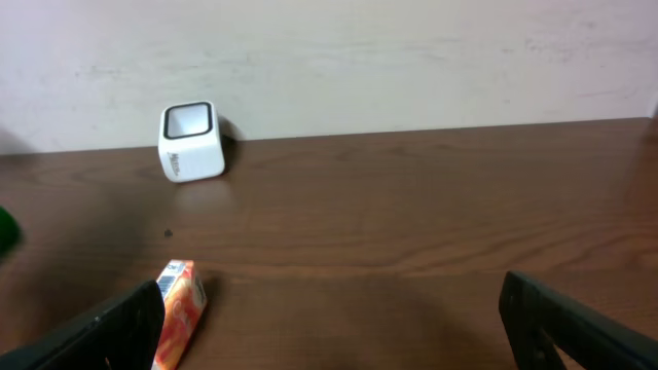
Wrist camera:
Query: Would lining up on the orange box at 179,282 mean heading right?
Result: no
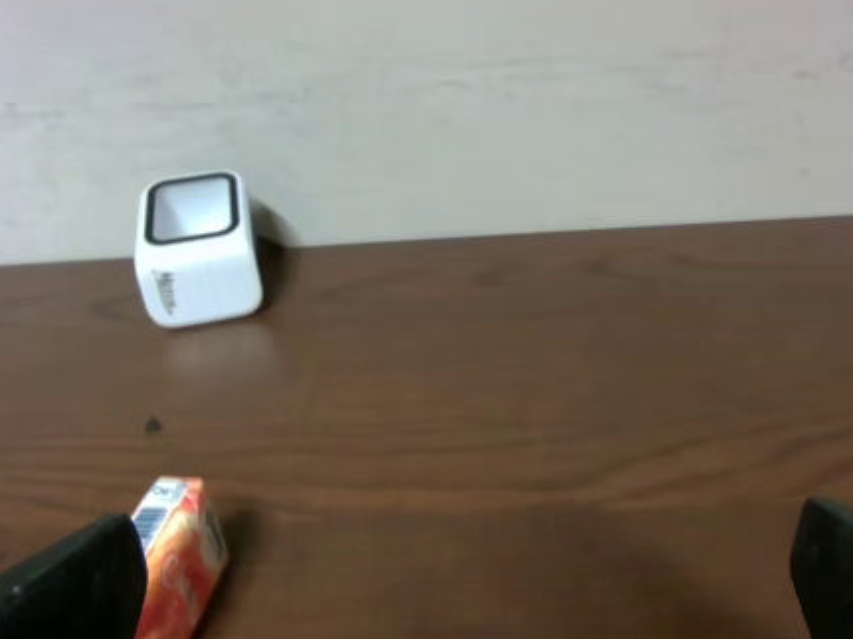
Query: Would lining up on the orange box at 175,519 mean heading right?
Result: no
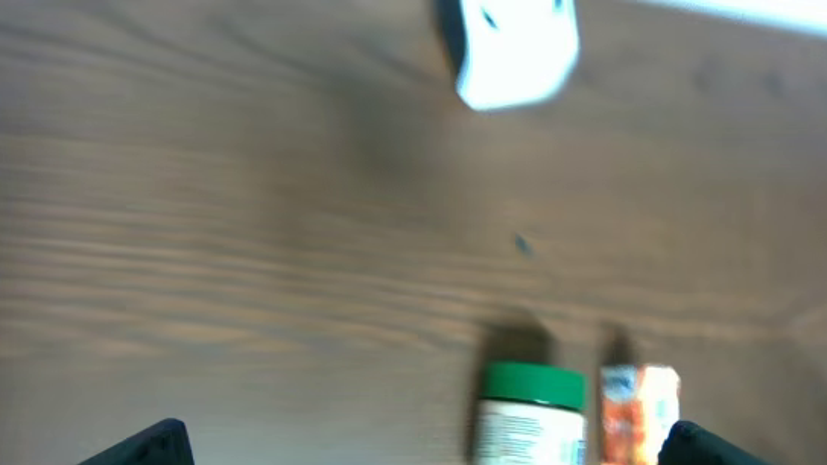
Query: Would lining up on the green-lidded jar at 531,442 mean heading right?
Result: yes
